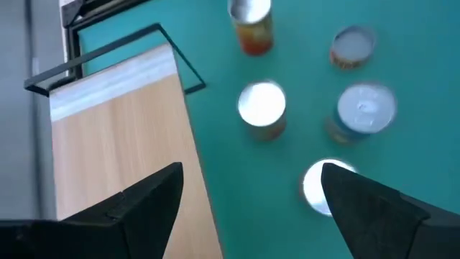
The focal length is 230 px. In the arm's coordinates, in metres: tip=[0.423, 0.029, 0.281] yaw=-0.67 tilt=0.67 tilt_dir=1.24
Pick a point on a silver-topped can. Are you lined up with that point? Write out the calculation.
Silver-topped can: at (366, 108)
Going straight down, the gripper lands at: (285, 189)
Error right in the picture ≈ 0.111 m
Error up in the picture ≈ 0.093 m
Picture right, in the arm's axes = (cos(yaw), sin(yaw)) = (cos(-0.67), sin(-0.67)) = (0.784, -0.621)
Picture up, in the arm's axes = (-sin(yaw), cos(yaw)) = (0.621, 0.784)
Move = error right * picture right + error up * picture up = 0.111 * (0.784, -0.621) + 0.093 * (0.621, 0.784) = (0.145, 0.004) m
Goal = tip + move = (0.423, 0.029) + (0.145, 0.004) = (0.568, 0.033) m
Distance to move = sqrt(0.145^2 + 0.004^2) = 0.145 m
Lined up (within 0.02 m)? 0.145 >= 0.02, so no
